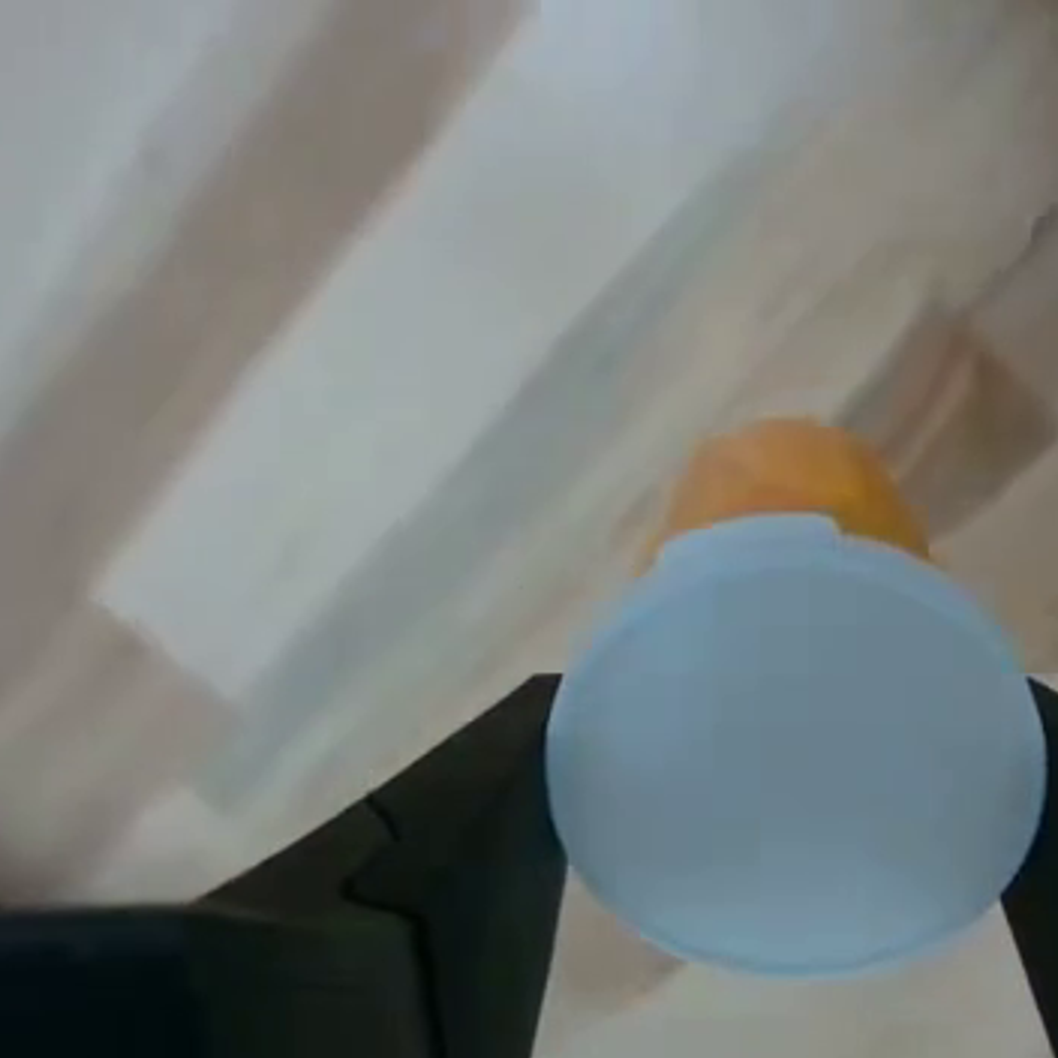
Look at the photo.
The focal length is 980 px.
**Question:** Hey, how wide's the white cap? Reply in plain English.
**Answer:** Looks like 4.2cm.

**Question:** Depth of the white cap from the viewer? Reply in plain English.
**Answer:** The depth is 8.3cm.

